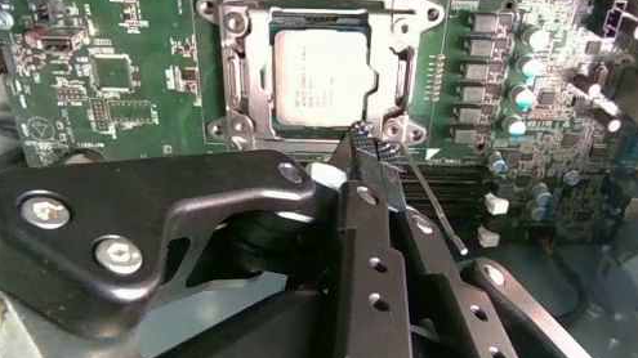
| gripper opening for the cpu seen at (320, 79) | 4.3 centimetres |
